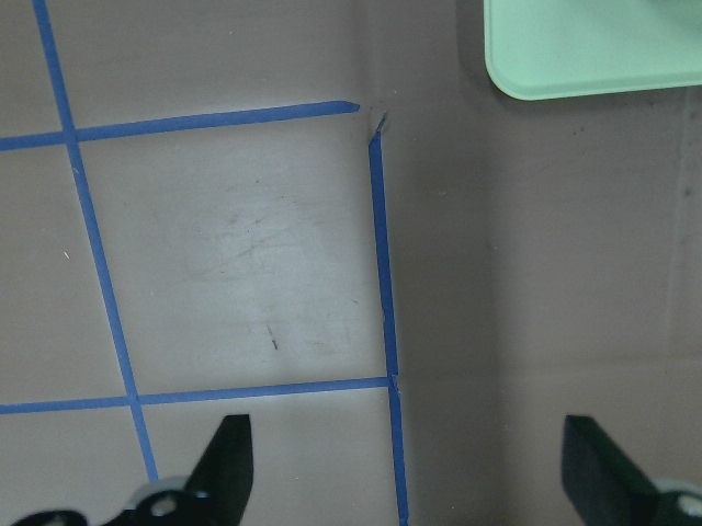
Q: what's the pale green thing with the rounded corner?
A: looks like a tray or shallow bin, partly cut off
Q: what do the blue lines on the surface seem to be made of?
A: they look like strips of tape stuck to the surface.
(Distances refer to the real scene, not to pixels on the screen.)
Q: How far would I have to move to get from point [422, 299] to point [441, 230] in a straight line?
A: about 6 centimeters
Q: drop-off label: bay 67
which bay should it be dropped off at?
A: bay 67
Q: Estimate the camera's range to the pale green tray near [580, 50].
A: about 38 centimeters
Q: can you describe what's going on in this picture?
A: a gripper with two dark fingers is looking down at a scuffed grey-brown surface marked with a rough grid of blue tape. a pale green tray-like thing is partly visible in the top right corner. the gripper isn't holding anything.
